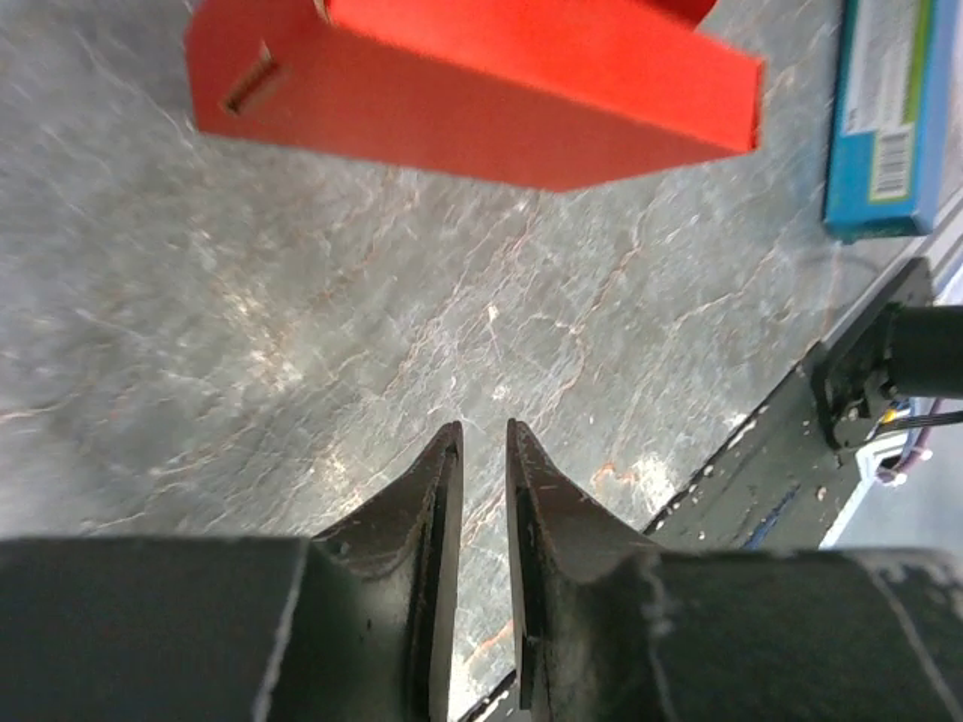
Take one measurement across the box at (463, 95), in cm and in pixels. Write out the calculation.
Real size ≈ 14.7 cm
Endpoints: (191, 95), (760, 95)
Apparent size = 760 - 191 = 569 px
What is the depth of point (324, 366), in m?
0.171
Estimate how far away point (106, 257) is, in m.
0.137
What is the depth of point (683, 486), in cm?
28.4
